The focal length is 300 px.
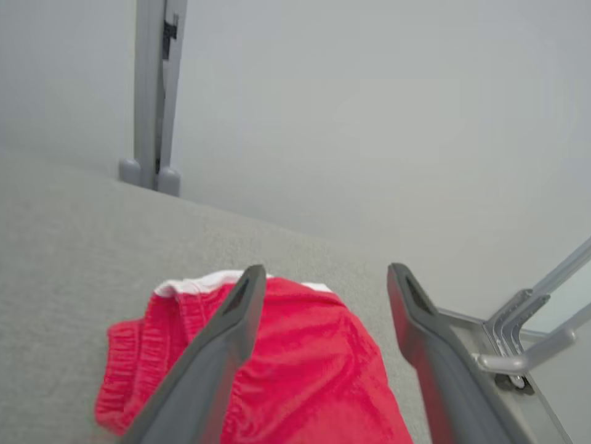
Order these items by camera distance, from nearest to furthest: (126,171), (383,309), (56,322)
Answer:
(56,322) → (383,309) → (126,171)

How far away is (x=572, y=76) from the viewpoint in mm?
423

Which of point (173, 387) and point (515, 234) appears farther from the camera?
point (515, 234)

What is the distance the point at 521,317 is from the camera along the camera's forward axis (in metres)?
0.771

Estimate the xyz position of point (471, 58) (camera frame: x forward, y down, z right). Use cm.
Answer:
(41.2, -23.7, 25.4)

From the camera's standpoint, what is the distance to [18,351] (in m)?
0.178

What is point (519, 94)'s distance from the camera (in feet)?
1.444

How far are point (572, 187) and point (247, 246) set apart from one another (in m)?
0.639

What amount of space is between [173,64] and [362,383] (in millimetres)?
444

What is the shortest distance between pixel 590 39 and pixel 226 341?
62.9 centimetres

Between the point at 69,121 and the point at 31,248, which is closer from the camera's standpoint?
the point at 31,248

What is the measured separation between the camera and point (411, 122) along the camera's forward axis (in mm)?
465

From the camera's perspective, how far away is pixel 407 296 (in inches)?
3.40

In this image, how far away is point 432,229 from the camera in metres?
0.592

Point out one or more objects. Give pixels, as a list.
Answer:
- red cloth (295, 364)

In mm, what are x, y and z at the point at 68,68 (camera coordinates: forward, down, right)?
(417, -207, -305)

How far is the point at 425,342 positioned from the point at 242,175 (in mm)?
466

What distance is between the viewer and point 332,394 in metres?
0.206
